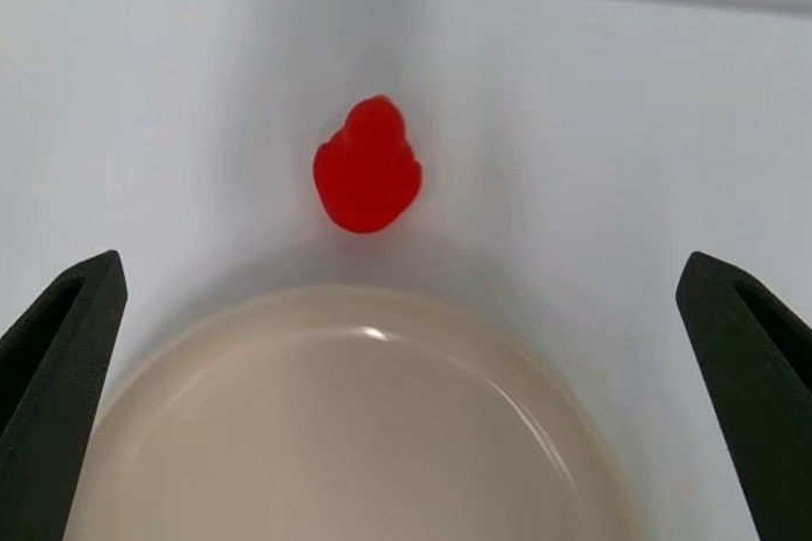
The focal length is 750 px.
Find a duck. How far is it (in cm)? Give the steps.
Location: (366, 167)
Opposite edges: (346, 116), (386, 226)
Size in the image = sqrt((386 - 346)^2 + (226 - 116)^2) = 117 px
True size: about 5.0 cm
Distance from the camera = focal length * true size / size in the image = 750 * 5.0 / 117 = 32.1 cm
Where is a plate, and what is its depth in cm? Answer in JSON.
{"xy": [352, 536], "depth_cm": 29.4}
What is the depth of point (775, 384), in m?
0.102
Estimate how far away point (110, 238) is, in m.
0.332
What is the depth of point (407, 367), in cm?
31.3
